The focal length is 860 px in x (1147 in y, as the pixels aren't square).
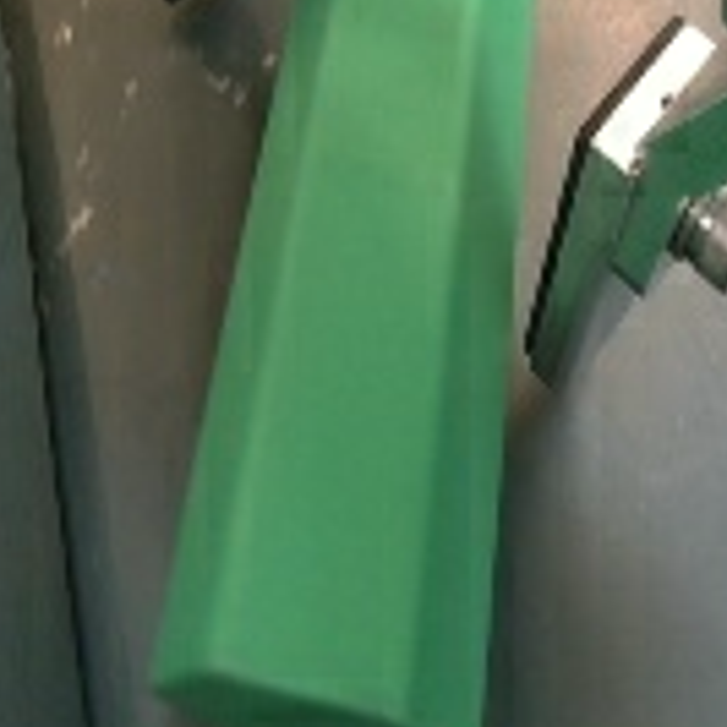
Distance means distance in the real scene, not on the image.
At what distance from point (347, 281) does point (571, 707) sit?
5.9 cm

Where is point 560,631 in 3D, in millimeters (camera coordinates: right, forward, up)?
(29, 130, -30)

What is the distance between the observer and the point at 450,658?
0.10m

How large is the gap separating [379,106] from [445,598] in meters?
0.05

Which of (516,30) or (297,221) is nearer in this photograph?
(297,221)

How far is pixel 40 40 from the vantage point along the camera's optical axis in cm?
16.3

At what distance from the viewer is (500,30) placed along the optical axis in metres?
0.13

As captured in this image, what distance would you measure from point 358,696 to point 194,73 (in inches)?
4.10

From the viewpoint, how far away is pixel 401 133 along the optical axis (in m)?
0.11

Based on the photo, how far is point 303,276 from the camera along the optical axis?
0.11 metres

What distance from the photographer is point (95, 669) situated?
12.4 cm

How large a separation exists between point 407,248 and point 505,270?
0.02m

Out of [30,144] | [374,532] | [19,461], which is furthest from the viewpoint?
[30,144]

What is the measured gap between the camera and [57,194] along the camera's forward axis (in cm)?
15.1

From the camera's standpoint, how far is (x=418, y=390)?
0.334ft

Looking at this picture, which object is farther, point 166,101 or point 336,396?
point 166,101

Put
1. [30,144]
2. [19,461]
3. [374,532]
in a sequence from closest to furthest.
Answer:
[374,532], [19,461], [30,144]

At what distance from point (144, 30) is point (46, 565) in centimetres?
8.5

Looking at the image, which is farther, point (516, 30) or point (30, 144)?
point (30, 144)

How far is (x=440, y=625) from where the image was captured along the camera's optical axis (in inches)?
3.80

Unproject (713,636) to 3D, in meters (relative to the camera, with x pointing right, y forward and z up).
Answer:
(0.052, 0.132, -0.030)

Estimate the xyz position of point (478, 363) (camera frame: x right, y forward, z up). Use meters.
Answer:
(0.015, 0.111, 0.000)

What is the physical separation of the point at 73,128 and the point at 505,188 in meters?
0.08
